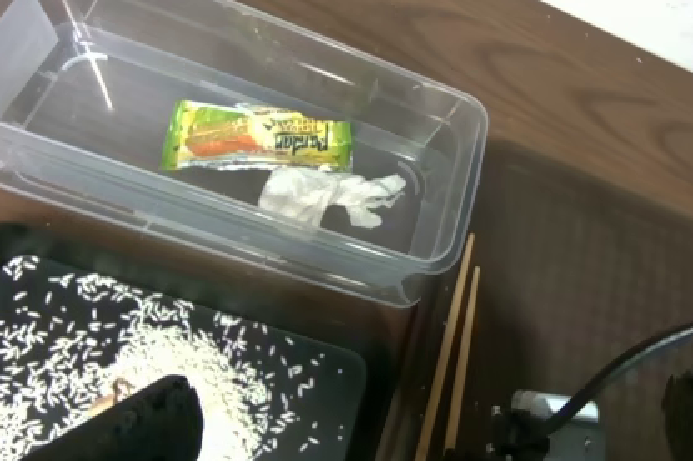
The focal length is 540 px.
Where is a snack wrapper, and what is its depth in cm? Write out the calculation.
Position in the image: (249, 135)
Opposite edges: (167, 134), (350, 136)
Span in the image = √((350 - 167)² + (136 - 134)²) = 183 px
Actual span ≈ 13.2 cm
Depth = focal length × actual span / span in the image = 540 × 13.2 / 183 = 39.0 cm
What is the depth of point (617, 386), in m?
0.44
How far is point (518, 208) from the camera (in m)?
0.47
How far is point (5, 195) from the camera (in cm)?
36.0
